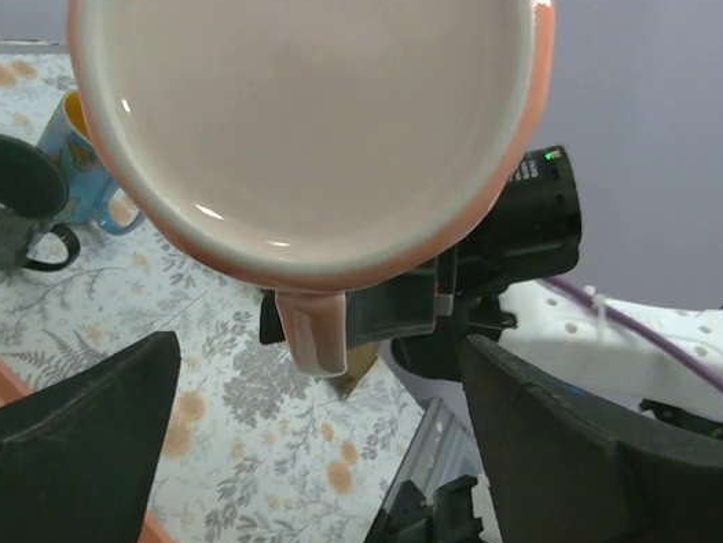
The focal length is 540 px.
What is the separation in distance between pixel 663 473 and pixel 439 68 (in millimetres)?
67

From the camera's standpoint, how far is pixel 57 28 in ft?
2.261

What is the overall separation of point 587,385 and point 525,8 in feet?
1.071

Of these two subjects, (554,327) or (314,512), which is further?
(314,512)

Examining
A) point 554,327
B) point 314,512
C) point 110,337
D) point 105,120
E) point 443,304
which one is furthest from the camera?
point 314,512

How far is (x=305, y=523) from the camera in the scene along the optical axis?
0.554 meters

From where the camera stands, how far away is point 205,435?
524mm

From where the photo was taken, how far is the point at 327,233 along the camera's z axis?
0.308ft

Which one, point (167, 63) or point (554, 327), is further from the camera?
point (554, 327)

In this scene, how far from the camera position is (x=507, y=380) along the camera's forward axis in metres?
0.115

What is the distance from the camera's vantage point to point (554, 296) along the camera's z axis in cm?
35.8

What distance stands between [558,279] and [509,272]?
7.4 cm

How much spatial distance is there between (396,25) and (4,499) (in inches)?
3.57

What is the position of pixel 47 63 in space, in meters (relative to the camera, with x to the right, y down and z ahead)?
(-0.393, -0.260, 0.647)

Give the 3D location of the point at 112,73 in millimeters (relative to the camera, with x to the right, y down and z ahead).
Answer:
(-41, -33, 87)

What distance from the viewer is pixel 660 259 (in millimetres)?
668

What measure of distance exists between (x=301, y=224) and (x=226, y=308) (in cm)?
57.3

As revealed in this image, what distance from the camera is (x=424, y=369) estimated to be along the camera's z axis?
0.337 metres

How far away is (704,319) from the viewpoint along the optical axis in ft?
1.231

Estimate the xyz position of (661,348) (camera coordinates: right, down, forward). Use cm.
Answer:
(18.9, 4.9, 35.0)

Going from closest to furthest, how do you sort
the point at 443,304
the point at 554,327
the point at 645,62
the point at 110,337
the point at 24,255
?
the point at 443,304, the point at 554,327, the point at 24,255, the point at 110,337, the point at 645,62

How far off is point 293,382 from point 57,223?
1.081ft

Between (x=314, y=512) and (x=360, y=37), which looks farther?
(x=314, y=512)
